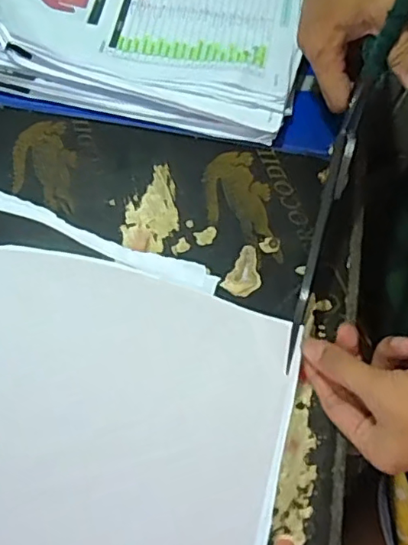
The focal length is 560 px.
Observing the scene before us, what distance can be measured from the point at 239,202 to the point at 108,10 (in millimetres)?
219

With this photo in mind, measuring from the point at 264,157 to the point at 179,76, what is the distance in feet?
0.335

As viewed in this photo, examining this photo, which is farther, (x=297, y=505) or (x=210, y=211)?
(x=210, y=211)

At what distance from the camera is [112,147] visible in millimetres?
485

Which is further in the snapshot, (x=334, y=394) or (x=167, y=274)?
(x=167, y=274)

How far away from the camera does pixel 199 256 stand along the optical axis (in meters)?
0.449

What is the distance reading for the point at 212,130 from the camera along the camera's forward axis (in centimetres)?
48.5

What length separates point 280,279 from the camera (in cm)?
44.6

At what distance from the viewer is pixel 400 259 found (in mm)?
511

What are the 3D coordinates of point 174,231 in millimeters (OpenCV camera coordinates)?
(-24, -34, 457)

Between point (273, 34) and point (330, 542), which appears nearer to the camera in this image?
point (330, 542)

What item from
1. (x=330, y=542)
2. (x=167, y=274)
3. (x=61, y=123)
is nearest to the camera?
(x=330, y=542)

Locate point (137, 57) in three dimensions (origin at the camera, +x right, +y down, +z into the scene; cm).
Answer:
(-5.8, -18.9, 47.9)

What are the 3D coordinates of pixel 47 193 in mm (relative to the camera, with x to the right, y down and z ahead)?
(-132, -66, 460)

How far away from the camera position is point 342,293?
1.457ft

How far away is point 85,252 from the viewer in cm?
44.4

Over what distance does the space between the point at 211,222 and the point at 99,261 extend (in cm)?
9.6

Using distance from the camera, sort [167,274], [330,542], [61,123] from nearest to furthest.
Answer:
[330,542]
[167,274]
[61,123]

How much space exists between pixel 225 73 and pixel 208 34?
50mm

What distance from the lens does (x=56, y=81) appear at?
18.86 inches

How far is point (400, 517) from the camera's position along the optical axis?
1.750 feet

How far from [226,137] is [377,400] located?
253 millimetres

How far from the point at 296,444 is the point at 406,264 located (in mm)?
192
